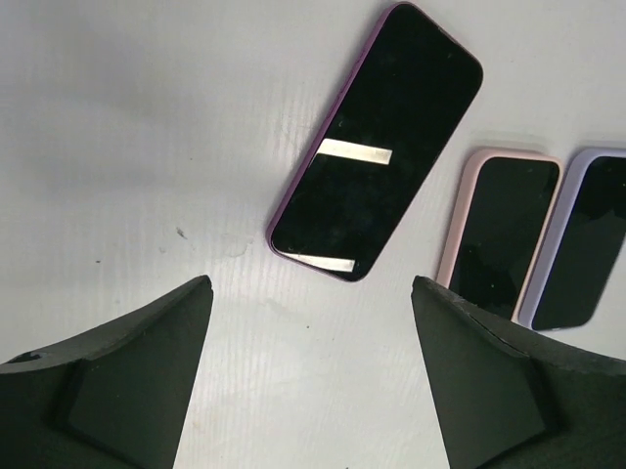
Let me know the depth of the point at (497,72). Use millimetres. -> The depth is 225 millimetres.
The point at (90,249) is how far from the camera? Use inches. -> Roughly 7.4 inches.
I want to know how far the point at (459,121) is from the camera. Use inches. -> 8.6 inches, roughly.
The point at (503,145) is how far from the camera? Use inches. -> Maybe 9.7 inches.
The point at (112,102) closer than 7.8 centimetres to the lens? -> No.
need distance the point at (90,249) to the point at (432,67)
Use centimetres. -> Around 19.9 centimetres.
